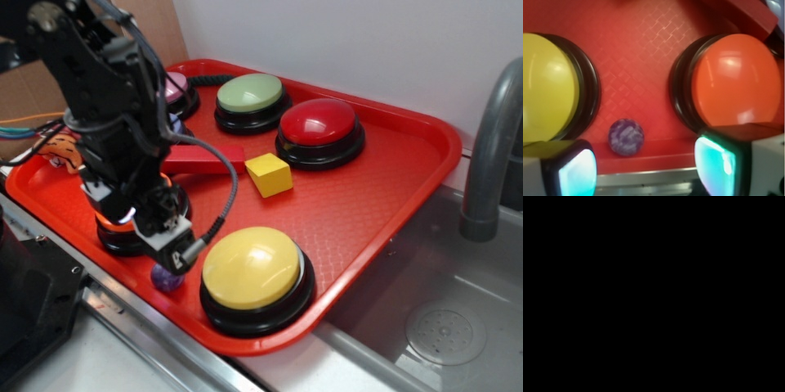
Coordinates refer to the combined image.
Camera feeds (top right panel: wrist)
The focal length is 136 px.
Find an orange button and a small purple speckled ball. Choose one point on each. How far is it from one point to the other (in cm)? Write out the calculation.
Orange button: pixel (736, 79), depth ≈ 8.4 cm
Small purple speckled ball: pixel (625, 137), depth ≈ 8.7 cm
Offset in the image plane ≈ 8.0 cm
Depth offset = 8.7 - 8.4 = 0.3 cm
Distance = √(offset in the image plane² + depth offset²) = √(8.0² + 0.3²) = 8.0 cm
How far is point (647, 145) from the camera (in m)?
0.108
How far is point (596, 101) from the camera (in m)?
0.099
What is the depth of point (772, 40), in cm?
10.4
